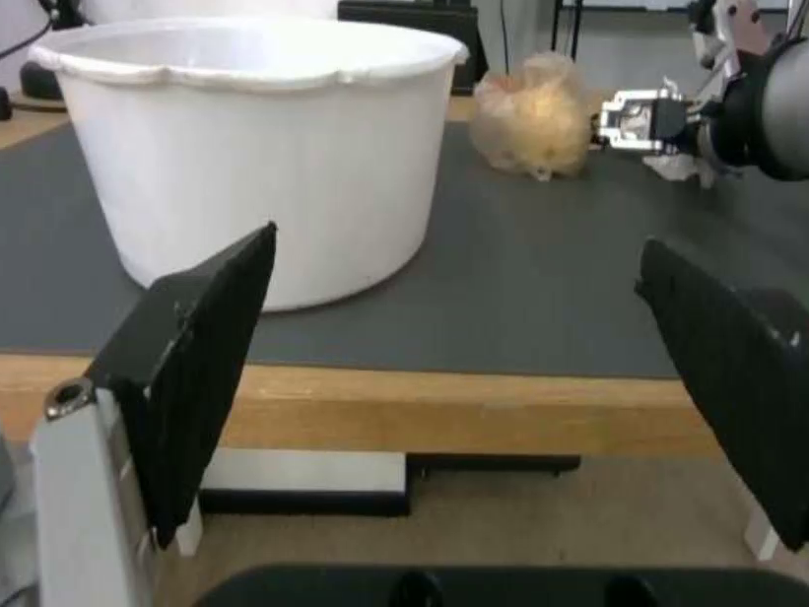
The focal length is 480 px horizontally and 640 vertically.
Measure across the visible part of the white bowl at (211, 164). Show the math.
Actual size ≈ 16.7 cm
Edge pixels: (87, 164), (437, 164)
Apparent size = 437 − 87 = 350 px
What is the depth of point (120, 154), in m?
0.20
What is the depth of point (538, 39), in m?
2.99
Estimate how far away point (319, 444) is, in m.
0.21
